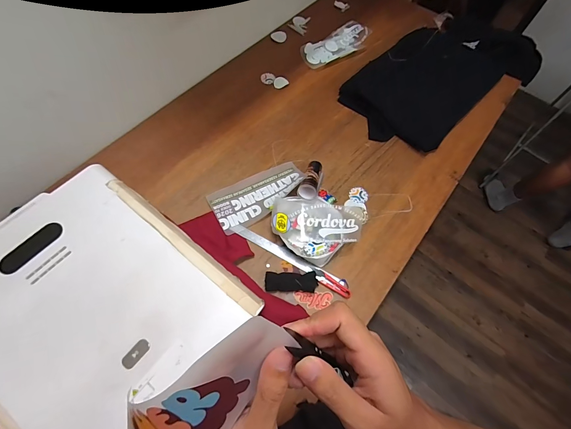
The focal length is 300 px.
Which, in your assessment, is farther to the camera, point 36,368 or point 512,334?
point 512,334

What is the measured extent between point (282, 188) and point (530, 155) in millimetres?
1772

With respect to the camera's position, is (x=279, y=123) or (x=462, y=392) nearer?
(x=279, y=123)

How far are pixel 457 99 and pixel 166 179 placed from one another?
51.28 inches

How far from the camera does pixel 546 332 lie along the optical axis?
1.499 meters

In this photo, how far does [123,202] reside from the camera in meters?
0.633

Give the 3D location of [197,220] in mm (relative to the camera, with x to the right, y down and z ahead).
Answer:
(-241, 16, 811)

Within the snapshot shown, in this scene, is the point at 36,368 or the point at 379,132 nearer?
the point at 36,368

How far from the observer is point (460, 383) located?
4.566 ft

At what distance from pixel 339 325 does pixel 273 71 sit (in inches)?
43.41

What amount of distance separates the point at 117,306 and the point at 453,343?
1.526 metres

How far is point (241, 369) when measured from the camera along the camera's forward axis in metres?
0.190

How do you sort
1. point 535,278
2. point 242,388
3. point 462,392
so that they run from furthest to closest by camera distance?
point 535,278 > point 462,392 > point 242,388

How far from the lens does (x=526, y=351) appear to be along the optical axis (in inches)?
57.02

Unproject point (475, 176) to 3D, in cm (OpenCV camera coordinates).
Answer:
(117.3, -23.2, 183.2)

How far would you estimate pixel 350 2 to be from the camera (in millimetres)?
1338

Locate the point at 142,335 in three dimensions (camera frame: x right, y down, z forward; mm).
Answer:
(-254, 214, 528)

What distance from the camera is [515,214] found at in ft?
5.745

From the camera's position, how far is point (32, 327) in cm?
50.8

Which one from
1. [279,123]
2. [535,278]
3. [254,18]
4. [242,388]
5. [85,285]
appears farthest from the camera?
[535,278]

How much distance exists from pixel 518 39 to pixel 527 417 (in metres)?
1.616

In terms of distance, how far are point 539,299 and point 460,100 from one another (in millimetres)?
1132

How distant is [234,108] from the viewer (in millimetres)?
1021
